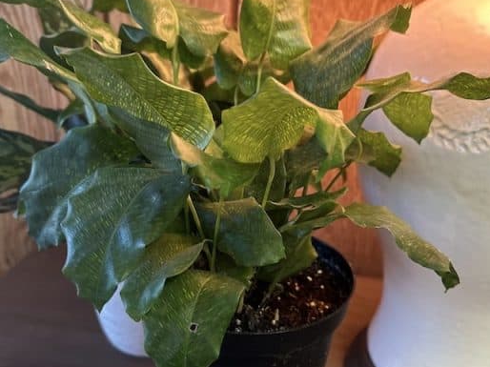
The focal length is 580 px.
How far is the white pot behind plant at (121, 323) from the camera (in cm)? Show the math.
Edges: (107, 301), (145, 357)
Actual span ≈ 8.9 cm
Apparent span = sqrt((145 - 107)^2 + (357 - 301)^2) = 68 px
Depth = focal length * actual span / apparent span = 580 * 8.9 / 68 = 75.9 cm
